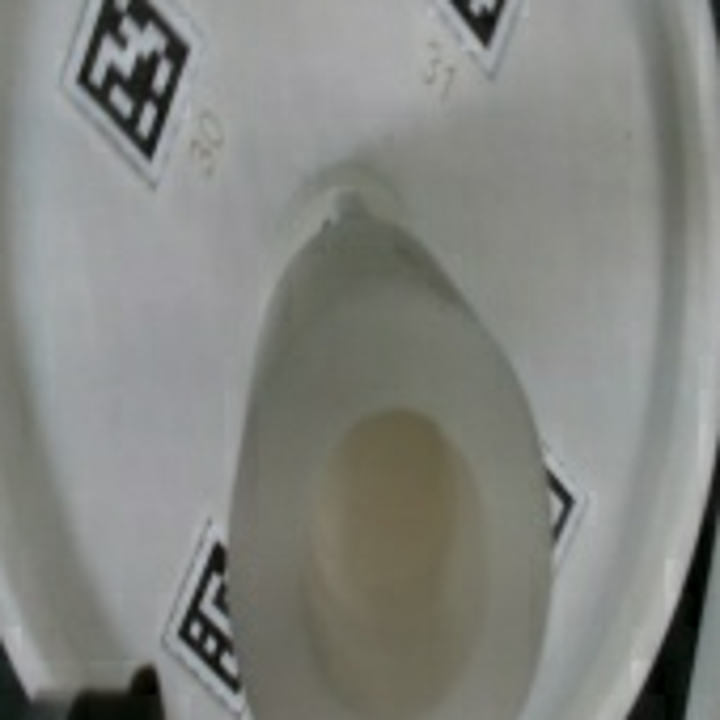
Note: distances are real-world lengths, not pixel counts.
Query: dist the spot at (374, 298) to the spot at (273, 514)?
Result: The actual distance between the spot at (374, 298) and the spot at (273, 514) is close to 2.1 cm.
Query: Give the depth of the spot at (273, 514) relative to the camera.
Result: From where the picture was taken, the spot at (273, 514) is about 9.0 cm away.
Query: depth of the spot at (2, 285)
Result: The picture puts the spot at (2, 285) at a depth of 18.1 cm.
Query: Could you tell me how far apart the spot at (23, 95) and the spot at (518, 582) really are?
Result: Straight-line distance, the spot at (23, 95) to the spot at (518, 582): 14.4 cm.
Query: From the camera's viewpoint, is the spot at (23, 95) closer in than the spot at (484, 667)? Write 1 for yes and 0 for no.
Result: 0
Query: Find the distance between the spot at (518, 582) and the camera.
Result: From where the picture was taken, the spot at (518, 582) is about 9.3 cm away.
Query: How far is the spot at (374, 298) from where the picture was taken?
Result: The spot at (374, 298) sits 8.6 cm from the camera.
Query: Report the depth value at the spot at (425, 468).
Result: In camera coordinates, the spot at (425, 468) has a depth of 9.8 cm.
